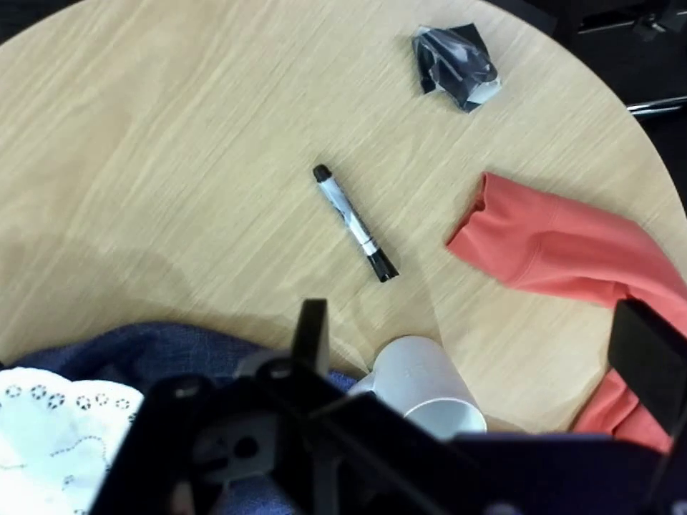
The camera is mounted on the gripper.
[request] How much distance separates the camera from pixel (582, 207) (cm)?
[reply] Measured from the camera, pixel (582, 207) is 51.4 cm away.
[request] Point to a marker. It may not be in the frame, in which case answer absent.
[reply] (355, 223)
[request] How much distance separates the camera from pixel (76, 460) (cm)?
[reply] The distance between the lens and pixel (76, 460) is 46.4 cm.
